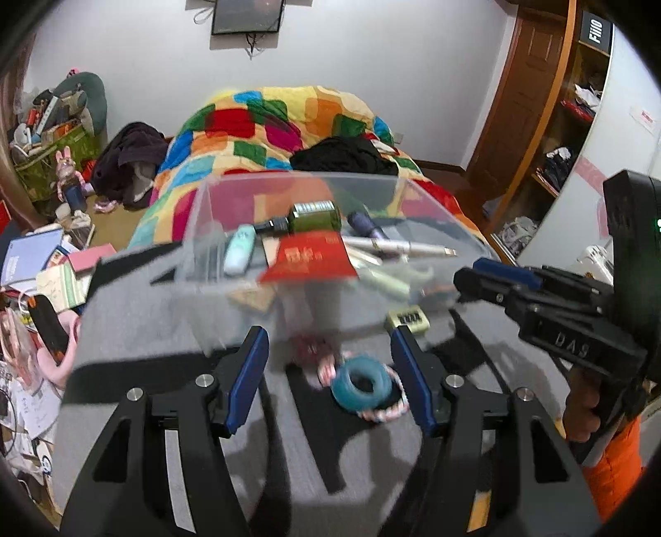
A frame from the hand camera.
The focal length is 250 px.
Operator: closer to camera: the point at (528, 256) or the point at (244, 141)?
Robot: the point at (244, 141)
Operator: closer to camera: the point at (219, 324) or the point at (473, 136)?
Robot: the point at (219, 324)
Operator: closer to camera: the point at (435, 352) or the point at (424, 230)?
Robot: the point at (435, 352)
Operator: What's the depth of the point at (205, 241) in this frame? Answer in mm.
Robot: ~214 millimeters
